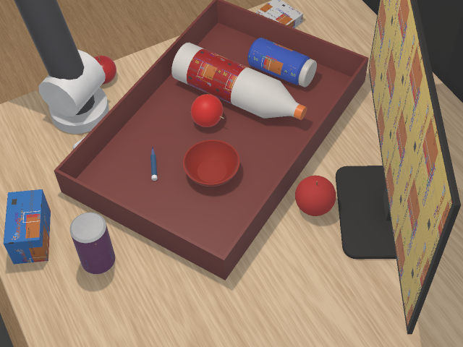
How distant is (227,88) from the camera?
5.440 feet

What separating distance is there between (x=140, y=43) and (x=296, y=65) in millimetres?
1409

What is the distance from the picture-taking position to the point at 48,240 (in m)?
1.514

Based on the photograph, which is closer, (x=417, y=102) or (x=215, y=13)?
(x=417, y=102)

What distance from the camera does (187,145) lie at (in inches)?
65.00

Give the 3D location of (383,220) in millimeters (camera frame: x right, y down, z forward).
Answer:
(299, 93, 1516)

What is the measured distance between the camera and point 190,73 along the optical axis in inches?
66.57

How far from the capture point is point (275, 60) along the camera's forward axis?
1.715m

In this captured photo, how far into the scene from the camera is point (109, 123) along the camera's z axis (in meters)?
1.630

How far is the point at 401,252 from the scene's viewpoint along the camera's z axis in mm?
1316

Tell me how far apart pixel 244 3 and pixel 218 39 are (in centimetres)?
132.1

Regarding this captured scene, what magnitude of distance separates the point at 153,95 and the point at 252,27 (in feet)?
0.974

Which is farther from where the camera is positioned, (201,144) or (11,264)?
(201,144)

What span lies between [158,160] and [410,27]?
632mm

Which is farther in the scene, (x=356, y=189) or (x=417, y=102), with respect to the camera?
(x=356, y=189)

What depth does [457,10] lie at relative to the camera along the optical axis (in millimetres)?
1593

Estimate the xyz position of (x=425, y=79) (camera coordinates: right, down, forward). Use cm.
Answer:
(28.4, -13.8, 112.9)
